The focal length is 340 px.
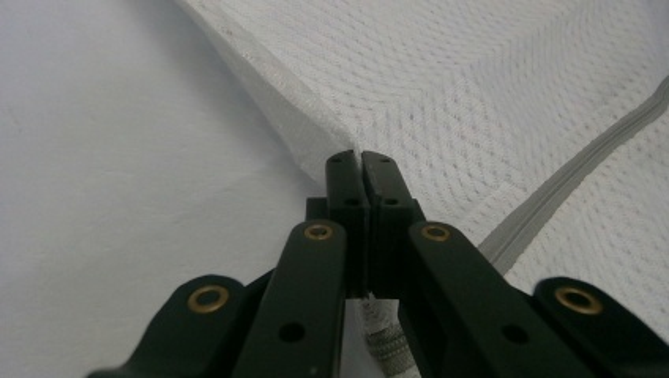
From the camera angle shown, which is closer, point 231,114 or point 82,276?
point 82,276

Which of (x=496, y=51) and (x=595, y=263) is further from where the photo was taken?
(x=496, y=51)

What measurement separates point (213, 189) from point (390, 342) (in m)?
0.072

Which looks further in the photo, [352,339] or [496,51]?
[496,51]

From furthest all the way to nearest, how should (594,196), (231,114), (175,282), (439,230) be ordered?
(594,196), (231,114), (175,282), (439,230)

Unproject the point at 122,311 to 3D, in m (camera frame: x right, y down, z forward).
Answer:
(-0.059, 0.034, 0.094)

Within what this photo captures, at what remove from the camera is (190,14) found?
5.18 inches

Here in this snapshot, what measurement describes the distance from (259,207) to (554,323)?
0.087 m

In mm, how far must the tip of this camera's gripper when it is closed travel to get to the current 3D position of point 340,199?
23

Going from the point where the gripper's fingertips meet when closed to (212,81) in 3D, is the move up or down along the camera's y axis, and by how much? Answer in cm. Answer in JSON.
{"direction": "up", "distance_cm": 3.6}

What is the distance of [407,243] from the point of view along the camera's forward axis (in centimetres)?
7.8

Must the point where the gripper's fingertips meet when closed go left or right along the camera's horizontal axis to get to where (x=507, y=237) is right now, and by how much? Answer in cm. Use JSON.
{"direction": "right", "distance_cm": 6.0}

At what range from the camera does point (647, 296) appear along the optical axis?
142mm

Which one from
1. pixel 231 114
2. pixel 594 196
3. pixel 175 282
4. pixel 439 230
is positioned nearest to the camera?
pixel 439 230

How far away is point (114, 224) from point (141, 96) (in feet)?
0.151

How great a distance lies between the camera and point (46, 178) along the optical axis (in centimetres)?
10.1

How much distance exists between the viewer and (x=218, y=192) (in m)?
0.114

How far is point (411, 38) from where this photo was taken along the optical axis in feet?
0.542

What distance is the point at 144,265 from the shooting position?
0.329 feet

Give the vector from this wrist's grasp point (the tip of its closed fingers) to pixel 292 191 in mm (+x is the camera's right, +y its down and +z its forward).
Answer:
(-19, 5, 10)

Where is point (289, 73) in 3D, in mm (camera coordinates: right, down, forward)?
(-17, -44, 131)

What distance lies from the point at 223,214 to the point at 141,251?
0.084ft

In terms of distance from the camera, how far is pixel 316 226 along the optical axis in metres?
0.079

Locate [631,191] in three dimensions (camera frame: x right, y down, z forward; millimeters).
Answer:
(142, 1, 162)

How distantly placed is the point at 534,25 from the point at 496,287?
0.196 m

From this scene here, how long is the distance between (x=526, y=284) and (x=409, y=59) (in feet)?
0.354

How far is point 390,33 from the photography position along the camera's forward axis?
0.534ft
